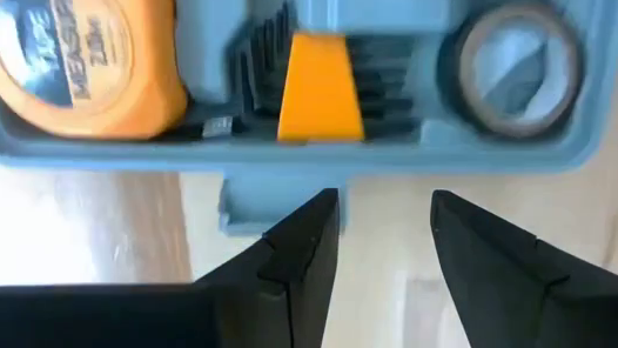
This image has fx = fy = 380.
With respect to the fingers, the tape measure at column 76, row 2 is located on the left.
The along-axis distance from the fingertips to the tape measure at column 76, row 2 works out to 13 mm.
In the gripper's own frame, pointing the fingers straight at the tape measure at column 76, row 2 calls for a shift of 87 mm left and 55 mm up.
